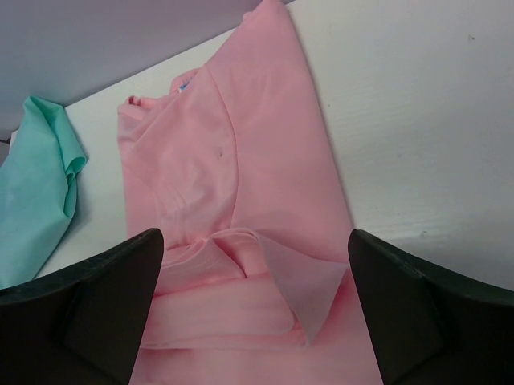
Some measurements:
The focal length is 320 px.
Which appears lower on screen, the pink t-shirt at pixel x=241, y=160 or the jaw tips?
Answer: the jaw tips
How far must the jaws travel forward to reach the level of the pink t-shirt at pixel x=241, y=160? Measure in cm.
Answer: 11.7 centimeters
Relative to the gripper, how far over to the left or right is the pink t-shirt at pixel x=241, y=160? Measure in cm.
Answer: 0.9 centimeters left
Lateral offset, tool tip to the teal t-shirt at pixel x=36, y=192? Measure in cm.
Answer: 27.4 centimeters left
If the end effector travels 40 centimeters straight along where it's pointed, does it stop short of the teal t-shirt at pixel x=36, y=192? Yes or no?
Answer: no
